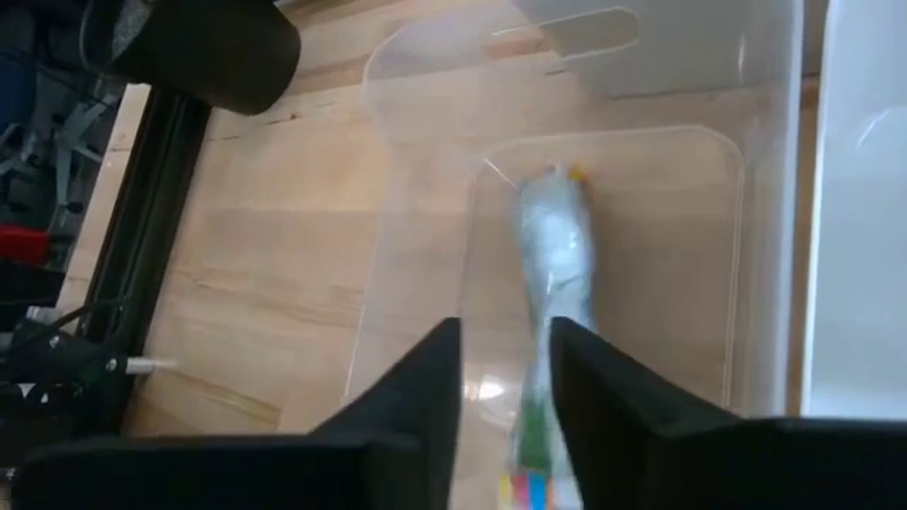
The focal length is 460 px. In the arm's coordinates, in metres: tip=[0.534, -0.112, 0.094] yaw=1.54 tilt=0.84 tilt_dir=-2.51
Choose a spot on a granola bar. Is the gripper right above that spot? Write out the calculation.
Granola bar: pixel (553, 262)
Going straight down, the gripper lands at: (620, 354)
Gap right in the image: about -0.015 m
Gap up in the image: about 0.034 m
Image right, in the arm's axes = (cos(yaw), sin(yaw)) = (cos(1.54), sin(1.54)) = (0.031, 1.000)
Image up, in the arm's axes = (-sin(yaw), cos(yaw)) = (-1.000, 0.031)
Move = gap right * image right + gap up * image up = -0.015 * (0.031, 1.000) + 0.034 * (-1.000, 0.031) = (-0.034, -0.014) m
Goal = tip + move = (0.534, -0.112) + (-0.034, -0.014) = (0.500, -0.126) m
Distance to move = sqrt((-0.034)^2 + (-0.014)^2) = 0.037 m
Lined up (within 0.02 m)? 0.037 >= 0.02, so no
